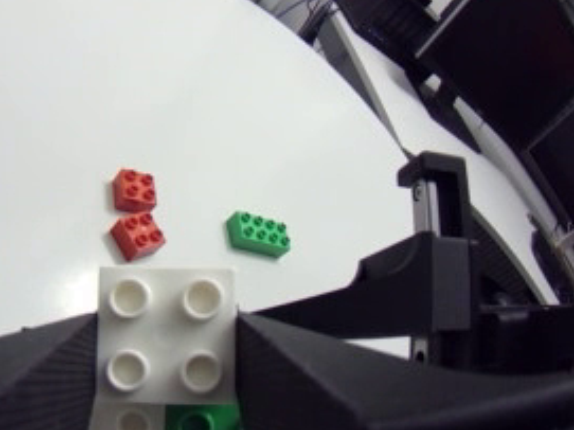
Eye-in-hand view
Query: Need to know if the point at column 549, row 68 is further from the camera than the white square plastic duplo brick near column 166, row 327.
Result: yes
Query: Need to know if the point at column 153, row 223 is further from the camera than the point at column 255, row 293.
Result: no
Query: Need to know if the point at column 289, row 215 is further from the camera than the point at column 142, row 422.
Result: yes
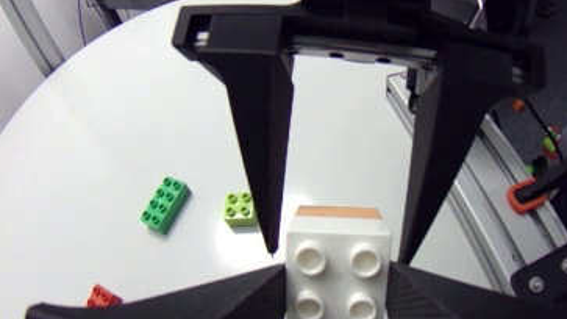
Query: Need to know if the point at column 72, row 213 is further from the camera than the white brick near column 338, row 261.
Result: yes
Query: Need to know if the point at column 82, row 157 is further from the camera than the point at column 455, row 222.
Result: yes
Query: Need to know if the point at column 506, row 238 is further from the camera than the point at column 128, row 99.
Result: no
